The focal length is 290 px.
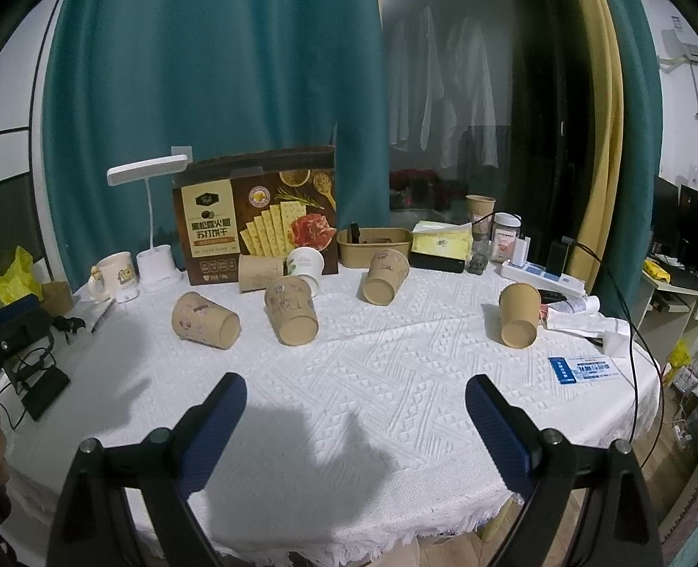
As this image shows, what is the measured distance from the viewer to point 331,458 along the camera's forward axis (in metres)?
0.228

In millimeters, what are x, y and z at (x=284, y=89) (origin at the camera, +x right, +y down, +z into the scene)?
(-147, -440, 532)

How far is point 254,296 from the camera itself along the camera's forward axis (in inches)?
20.26

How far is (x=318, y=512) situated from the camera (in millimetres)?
178

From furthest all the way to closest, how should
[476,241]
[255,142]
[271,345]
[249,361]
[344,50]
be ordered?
[476,241] > [255,142] > [344,50] > [271,345] > [249,361]

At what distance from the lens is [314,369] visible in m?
0.342

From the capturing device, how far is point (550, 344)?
34.3 centimetres

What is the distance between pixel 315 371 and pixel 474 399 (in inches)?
10.35

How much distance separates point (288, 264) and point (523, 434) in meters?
0.492

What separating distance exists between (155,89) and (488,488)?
88.8 centimetres

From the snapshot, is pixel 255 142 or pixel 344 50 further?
pixel 255 142

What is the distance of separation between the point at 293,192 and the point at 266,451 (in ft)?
1.424

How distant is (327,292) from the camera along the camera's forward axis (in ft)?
1.709

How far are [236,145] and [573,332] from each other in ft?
2.469

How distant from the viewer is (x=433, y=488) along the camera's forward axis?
7.57 inches

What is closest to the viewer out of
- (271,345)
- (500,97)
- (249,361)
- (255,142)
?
(249,361)

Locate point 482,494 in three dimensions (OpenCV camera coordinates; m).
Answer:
(0.115, 0.181, 0.179)

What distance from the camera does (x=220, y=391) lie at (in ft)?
0.301

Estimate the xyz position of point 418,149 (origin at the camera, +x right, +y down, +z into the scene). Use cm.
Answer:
(28.4, -55.7, 107.8)

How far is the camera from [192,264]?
0.546 metres

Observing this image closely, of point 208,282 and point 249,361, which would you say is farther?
point 208,282

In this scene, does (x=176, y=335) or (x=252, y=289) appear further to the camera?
(x=252, y=289)

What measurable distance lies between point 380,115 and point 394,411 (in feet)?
1.781
